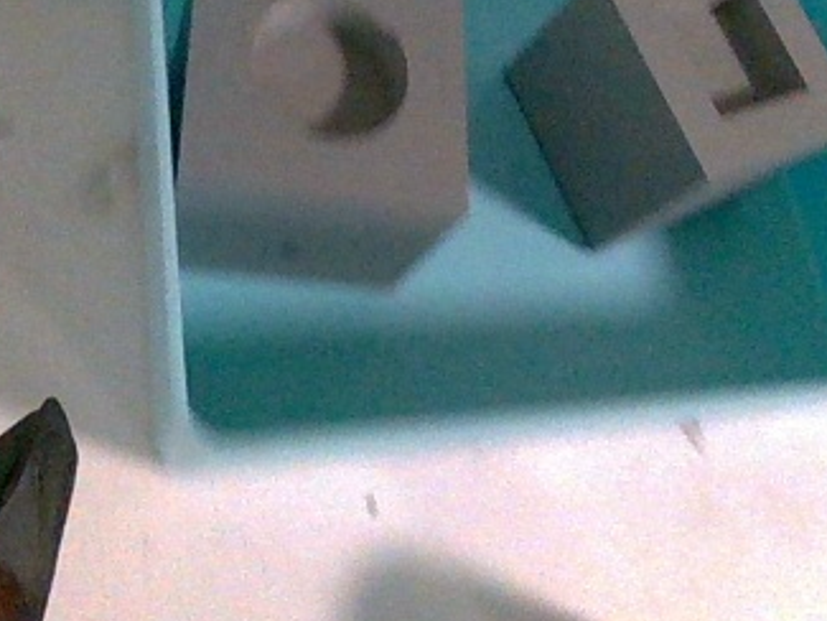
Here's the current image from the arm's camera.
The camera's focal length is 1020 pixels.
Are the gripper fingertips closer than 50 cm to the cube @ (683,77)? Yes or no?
yes

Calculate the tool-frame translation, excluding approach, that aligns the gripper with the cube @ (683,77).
9.6 cm to the right; 6.4 cm down

